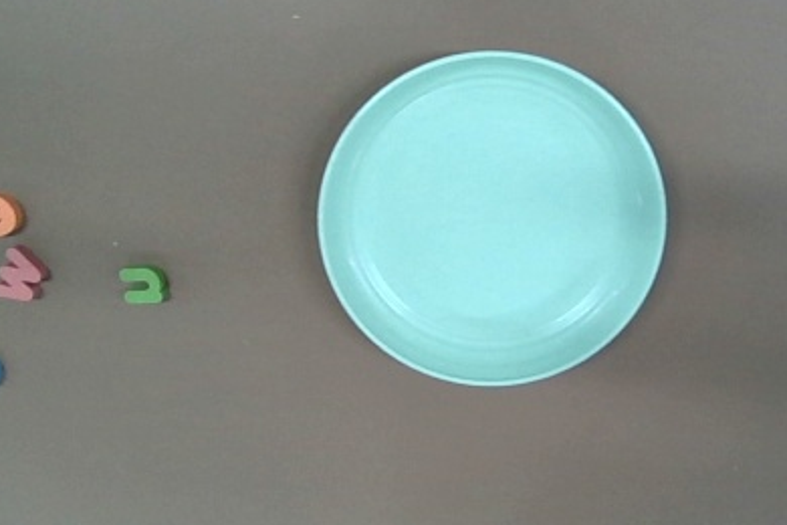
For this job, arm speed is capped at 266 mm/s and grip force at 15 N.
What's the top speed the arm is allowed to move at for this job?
The arm's speed is capped at 266 mm/s.
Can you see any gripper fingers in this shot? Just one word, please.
No
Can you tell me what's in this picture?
A light turquoise plate sits on a plain grey-brown surface, with a few small colourful pieces, some shaped like letters, over on the left.
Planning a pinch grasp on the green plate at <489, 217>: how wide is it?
My estimate is 20.0 centimeters.
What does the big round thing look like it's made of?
It looks like smooth, glossy plastic or glazed ceramic.
